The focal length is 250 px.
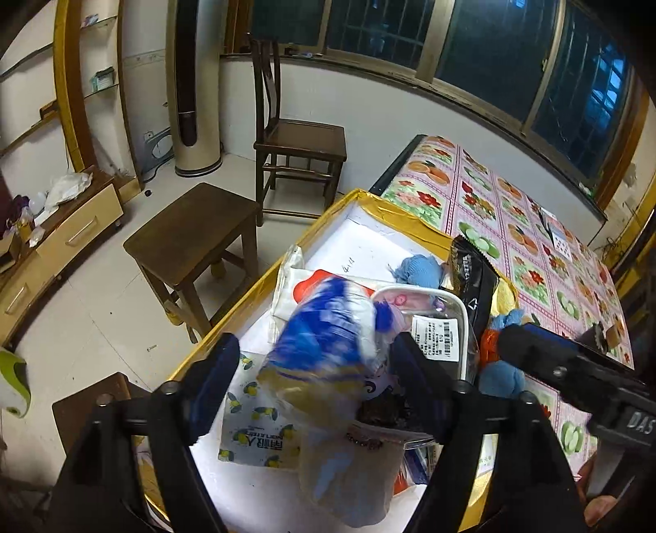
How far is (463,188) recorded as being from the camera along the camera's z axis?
1.363 feet

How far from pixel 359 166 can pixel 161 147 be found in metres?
1.506

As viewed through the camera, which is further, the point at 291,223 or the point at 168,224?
the point at 291,223

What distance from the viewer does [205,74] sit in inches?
44.45

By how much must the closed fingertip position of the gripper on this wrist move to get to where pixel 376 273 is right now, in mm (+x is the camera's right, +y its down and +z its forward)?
(60, -30, 112)

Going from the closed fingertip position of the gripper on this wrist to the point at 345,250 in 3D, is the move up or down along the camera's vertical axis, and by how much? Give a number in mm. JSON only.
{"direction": "up", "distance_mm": 53}

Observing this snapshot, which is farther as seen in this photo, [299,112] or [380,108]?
[299,112]

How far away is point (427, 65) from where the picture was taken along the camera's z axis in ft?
3.094

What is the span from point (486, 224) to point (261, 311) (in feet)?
1.318

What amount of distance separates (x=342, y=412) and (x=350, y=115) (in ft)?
4.964

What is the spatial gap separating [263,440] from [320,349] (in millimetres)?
68

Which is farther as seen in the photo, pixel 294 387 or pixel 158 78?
pixel 158 78

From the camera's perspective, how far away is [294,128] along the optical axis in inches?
46.45

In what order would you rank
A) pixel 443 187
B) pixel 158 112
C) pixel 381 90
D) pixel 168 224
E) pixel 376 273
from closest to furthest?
1. pixel 376 273
2. pixel 443 187
3. pixel 168 224
4. pixel 381 90
5. pixel 158 112

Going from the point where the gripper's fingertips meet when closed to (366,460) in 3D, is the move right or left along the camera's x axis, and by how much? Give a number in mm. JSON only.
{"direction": "right", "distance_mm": 28}

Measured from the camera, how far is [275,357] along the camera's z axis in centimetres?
11.1

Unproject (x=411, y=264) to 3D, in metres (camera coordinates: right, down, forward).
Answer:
(0.082, -0.004, 0.205)

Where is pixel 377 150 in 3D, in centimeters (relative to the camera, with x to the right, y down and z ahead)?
(36.5, -69.7, 134.4)

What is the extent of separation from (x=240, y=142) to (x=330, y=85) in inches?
34.07

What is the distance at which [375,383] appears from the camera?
0.118 metres

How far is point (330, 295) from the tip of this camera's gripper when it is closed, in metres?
0.023

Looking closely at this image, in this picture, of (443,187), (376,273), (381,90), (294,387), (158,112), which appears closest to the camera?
(294,387)

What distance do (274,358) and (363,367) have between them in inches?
1.64

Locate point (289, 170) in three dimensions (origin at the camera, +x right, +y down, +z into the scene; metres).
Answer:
(-0.122, -0.460, 1.113)

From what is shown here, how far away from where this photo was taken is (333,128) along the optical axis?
124.6 cm

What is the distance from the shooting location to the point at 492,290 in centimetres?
17.0

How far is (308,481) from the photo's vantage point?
0.099 m
